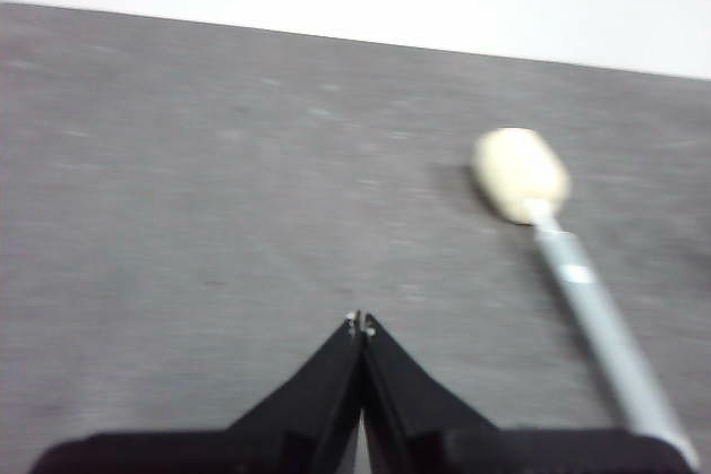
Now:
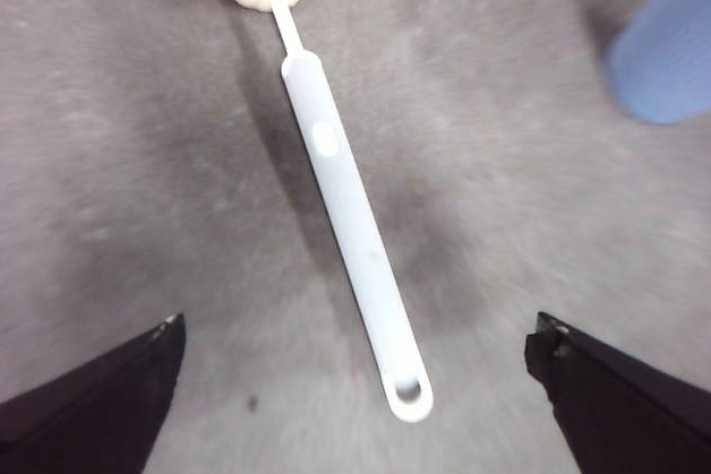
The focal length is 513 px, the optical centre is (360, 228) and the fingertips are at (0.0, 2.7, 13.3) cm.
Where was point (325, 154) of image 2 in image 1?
[578, 281]
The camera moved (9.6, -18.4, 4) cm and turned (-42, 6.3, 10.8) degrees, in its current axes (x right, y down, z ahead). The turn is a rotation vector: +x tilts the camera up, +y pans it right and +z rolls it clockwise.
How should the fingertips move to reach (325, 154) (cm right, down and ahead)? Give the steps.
Same point in image 1: (578, 281)
Lens distortion: small
Corrected for the turn = (578, 281) rotated by (42, -6.3, -10.8) degrees = (524, -188)
Parallax in y = -188 - 154 = -342 px
Pixels from centre = -188 - 228 = -416 px
Depth = (focal length · move down - pixels from centre · move ahead) / parallax = (513 · (-18.4) - (-416) · 4) / (-342) = (-9439.2 - (-1664)) / (-342) = -7775.2 / (-342) = 22.7 cm
Right of the camera = (x - centre x) · depth / focal length = (325 - 360) · 22.7 / 513 = -1.5 cm
Down from the camera = (y - centre y) · depth / focal length = (154 - 228) · 22.7 / 513 = -3.3 cm
Offset = (right, down, depth) - fingertips = (-1.5, -3.3, 22.7) - (0.0, 2.7, 13.3) = (-1.5, -6.0, 9.4) cm
Would closing now pinch that exact spot? no
